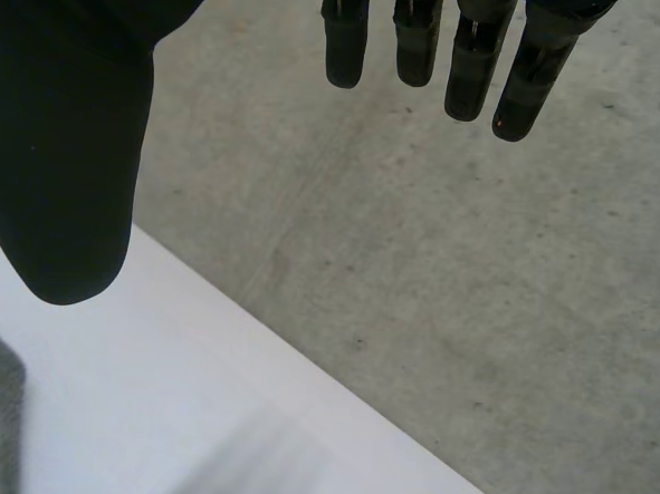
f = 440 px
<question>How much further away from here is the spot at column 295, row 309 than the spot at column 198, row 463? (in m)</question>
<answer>0.282 meters</answer>
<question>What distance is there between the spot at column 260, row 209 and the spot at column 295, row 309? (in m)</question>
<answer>0.180 meters</answer>
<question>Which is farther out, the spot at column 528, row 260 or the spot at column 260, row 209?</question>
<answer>The spot at column 260, row 209</answer>
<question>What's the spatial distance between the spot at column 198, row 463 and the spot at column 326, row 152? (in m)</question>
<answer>0.473 meters</answer>
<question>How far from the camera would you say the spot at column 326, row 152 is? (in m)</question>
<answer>0.709 meters</answer>
